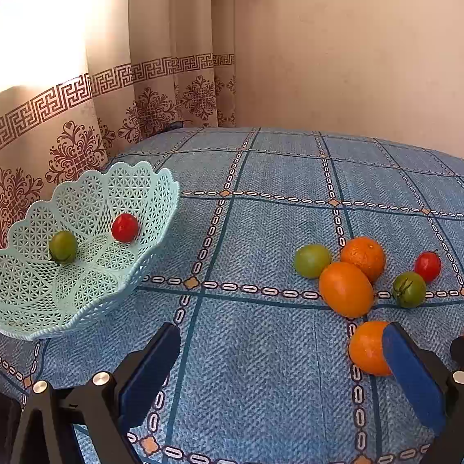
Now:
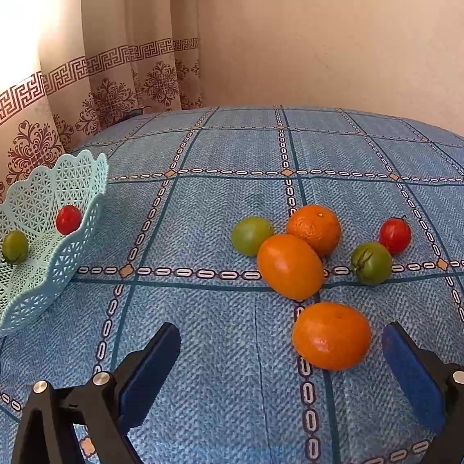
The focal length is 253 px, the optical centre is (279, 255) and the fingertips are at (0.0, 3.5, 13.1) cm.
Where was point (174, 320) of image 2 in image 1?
[244, 330]
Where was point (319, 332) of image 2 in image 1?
[371, 345]
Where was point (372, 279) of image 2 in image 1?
[410, 303]
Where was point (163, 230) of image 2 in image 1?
[226, 248]
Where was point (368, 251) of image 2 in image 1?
[408, 280]
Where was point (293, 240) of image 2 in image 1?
[350, 267]
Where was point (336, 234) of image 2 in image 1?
[382, 264]
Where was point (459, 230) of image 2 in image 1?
out of view
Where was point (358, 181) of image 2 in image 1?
[395, 214]
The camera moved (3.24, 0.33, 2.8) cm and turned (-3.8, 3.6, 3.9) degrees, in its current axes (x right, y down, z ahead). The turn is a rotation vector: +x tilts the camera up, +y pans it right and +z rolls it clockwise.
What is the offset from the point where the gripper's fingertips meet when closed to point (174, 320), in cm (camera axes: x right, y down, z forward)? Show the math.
Same point in image 1: (244, 330)
Lens distortion: too large to triangulate
Estimated depth: about 14.4 cm
Right of the camera: about -6.5 cm
Down from the camera: about 4.0 cm
Offset = (right, down, depth) - fingertips = (-6.5, 4.0, 14.4) - (0.0, 3.5, 13.1) = (-6.5, 0.5, 1.3) cm
Between the fingers? no
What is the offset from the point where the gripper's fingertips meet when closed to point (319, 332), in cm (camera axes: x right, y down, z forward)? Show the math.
Same point in image 1: (371, 345)
Lens distortion: too large to triangulate
Estimated depth: about 11.8 cm
Right of the camera: about 2.0 cm
Down from the camera: about 3.8 cm
Offset = (right, down, depth) - fingertips = (2.0, 3.8, 11.8) - (0.0, 3.5, 13.1) = (2.0, 0.3, -1.3) cm
Between the fingers? yes
